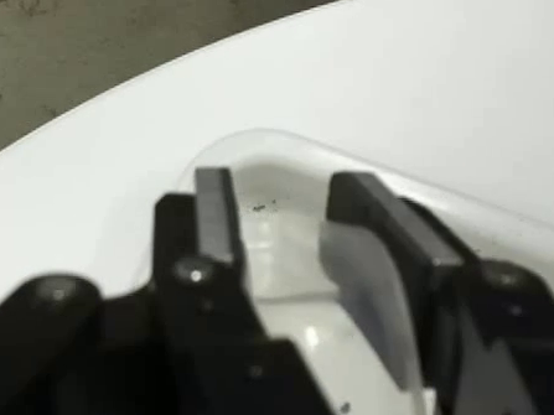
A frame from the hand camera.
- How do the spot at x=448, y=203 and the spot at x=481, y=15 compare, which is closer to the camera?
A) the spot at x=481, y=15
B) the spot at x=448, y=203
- B
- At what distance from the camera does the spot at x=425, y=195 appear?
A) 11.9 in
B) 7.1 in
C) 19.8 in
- A
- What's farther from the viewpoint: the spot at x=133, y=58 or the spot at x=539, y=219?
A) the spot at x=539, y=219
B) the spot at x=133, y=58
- B
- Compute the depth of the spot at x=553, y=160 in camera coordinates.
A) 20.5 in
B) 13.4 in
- B
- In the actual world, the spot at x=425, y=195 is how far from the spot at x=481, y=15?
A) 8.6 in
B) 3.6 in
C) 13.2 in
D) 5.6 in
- B
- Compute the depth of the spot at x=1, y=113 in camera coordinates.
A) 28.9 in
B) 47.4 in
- B
